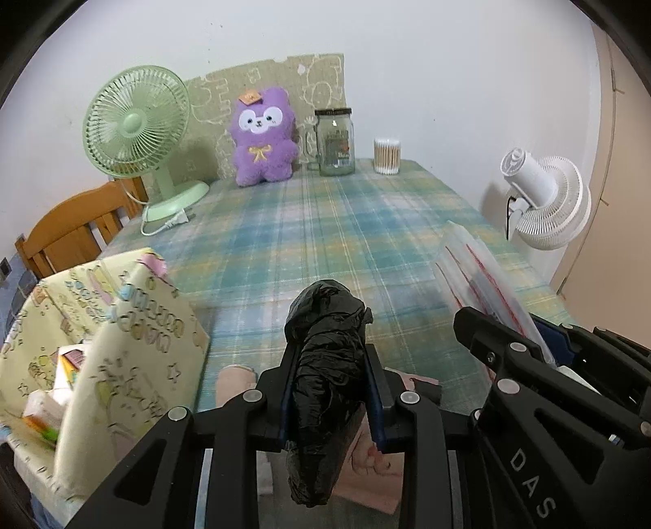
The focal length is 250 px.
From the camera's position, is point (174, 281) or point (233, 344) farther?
point (174, 281)

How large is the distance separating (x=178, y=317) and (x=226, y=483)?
133mm

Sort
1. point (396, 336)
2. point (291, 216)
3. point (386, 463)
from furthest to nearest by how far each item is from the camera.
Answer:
1. point (291, 216)
2. point (396, 336)
3. point (386, 463)

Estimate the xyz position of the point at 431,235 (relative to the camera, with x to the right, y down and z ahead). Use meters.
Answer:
(0.127, -0.061, 0.287)

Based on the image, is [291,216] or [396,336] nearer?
[396,336]

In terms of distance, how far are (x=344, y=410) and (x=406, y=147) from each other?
0.63 meters

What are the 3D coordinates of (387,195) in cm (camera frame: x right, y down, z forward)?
(9.7, -14.6, 38.2)

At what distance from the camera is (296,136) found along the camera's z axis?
488 millimetres

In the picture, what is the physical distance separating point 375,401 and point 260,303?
168mm

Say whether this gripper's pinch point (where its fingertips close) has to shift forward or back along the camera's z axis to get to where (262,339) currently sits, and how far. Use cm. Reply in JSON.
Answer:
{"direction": "forward", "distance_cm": 6.3}

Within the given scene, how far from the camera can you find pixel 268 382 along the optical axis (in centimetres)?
8.7

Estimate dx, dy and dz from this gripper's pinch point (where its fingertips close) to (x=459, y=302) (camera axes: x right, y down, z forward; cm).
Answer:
(7.8, -2.4, 0.4)

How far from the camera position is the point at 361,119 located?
49.1cm

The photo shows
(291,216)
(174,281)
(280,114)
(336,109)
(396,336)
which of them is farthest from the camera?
(280,114)

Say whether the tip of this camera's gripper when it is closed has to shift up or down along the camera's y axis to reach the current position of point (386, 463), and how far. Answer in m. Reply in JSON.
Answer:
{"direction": "down", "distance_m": 0.064}

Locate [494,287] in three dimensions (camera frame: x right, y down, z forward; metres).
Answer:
(0.078, 0.001, 0.100)

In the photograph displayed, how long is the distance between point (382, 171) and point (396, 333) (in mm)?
396

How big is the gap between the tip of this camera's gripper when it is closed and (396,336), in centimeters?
7.7

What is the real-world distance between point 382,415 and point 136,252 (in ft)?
0.54

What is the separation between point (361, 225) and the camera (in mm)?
313

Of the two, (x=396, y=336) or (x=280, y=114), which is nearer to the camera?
(x=396, y=336)

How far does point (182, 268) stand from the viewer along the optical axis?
276mm

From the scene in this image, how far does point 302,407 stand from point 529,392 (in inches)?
2.90

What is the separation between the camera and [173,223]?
0.37 meters

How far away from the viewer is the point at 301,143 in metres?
0.52

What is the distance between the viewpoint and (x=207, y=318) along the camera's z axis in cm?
21.3

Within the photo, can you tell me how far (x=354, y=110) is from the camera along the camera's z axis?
47.3cm
